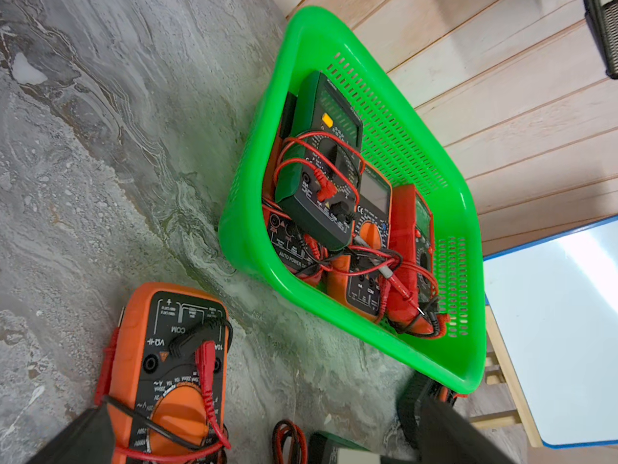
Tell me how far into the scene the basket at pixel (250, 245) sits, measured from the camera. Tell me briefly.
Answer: The camera is 20.3 centimeters from the basket at pixel (250, 245).
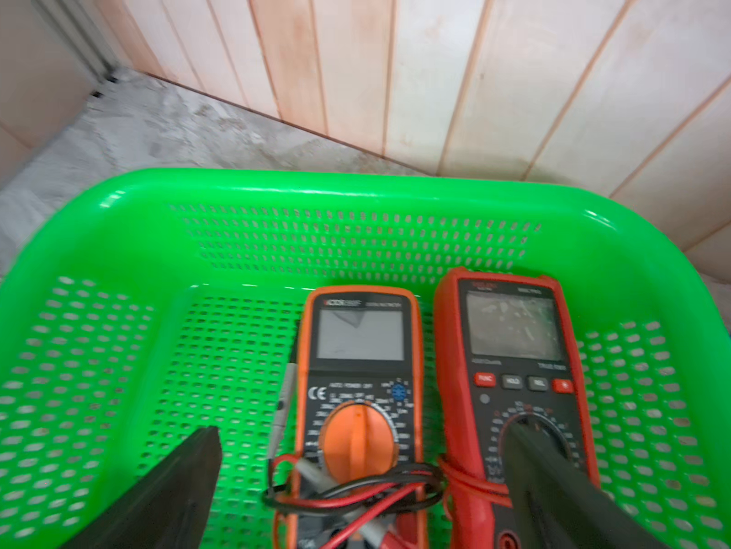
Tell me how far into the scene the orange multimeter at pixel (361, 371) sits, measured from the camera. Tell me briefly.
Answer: The camera is 19.2 centimeters from the orange multimeter at pixel (361, 371).
